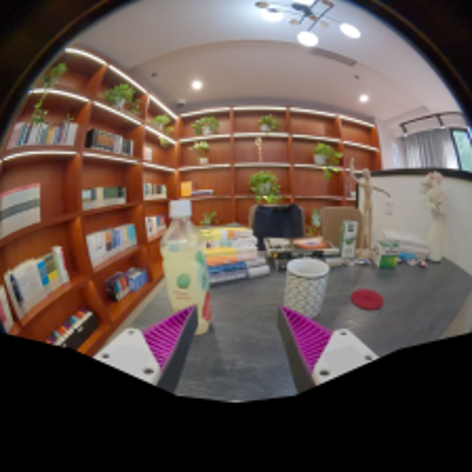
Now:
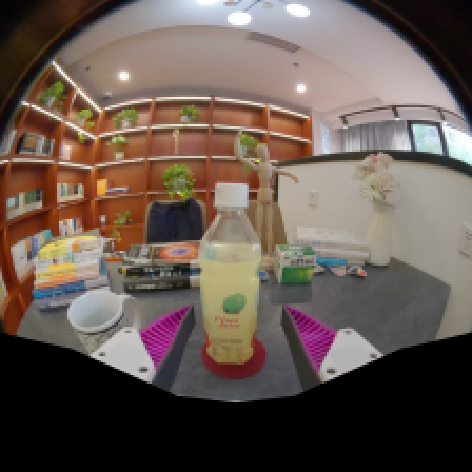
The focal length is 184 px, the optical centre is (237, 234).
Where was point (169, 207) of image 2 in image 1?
[273, 210]
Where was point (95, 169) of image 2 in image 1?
[178, 172]
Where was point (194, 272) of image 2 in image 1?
[328, 257]
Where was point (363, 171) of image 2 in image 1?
[425, 187]
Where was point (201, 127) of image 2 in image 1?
[281, 136]
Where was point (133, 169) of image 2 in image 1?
[219, 174]
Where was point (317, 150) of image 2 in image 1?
[385, 159]
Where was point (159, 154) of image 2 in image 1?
[243, 161]
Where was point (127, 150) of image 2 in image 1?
[211, 156]
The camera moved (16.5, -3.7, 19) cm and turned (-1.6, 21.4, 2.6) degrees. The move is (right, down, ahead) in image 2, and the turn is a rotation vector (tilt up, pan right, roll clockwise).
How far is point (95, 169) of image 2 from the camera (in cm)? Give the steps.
Same point in image 1: (178, 172)
Lens distortion: too large to triangulate
Depth ≈ 178.8 cm
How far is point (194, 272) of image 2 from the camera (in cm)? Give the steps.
Same point in image 1: (328, 257)
Lens distortion: too large to triangulate
Depth ≈ 40.2 cm
